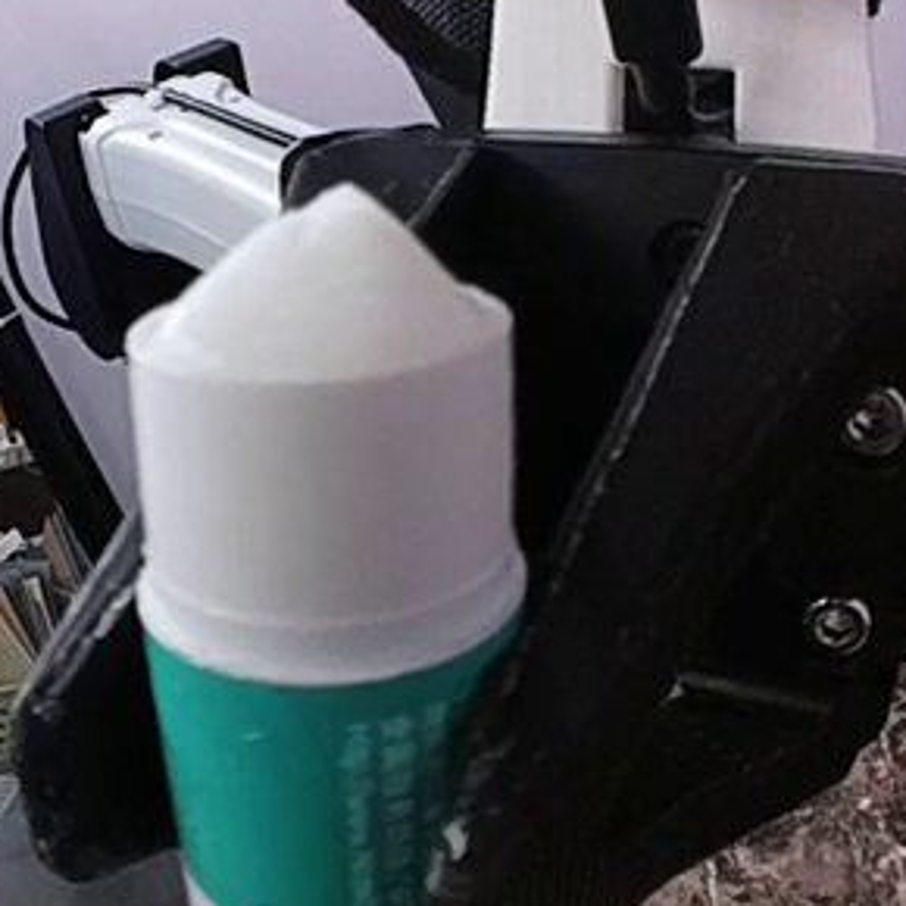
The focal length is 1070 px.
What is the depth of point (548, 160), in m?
0.11
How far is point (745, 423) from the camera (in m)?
0.07
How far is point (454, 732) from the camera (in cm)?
5.6
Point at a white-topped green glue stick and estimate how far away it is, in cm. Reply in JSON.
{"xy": [323, 392], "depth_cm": 4.9}
